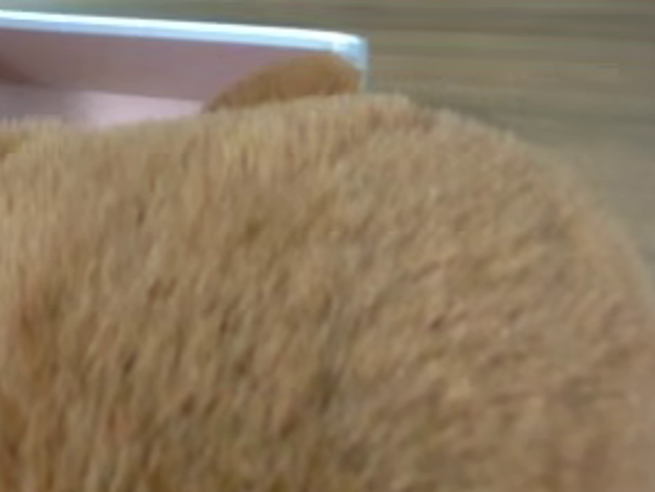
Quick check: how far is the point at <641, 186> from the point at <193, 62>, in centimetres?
20.3 cm
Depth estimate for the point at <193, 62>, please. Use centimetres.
32.6 cm
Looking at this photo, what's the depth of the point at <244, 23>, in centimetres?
39.2 cm
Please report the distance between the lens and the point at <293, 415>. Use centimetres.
6.5 cm
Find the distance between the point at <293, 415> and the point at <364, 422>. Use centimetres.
0.6 cm
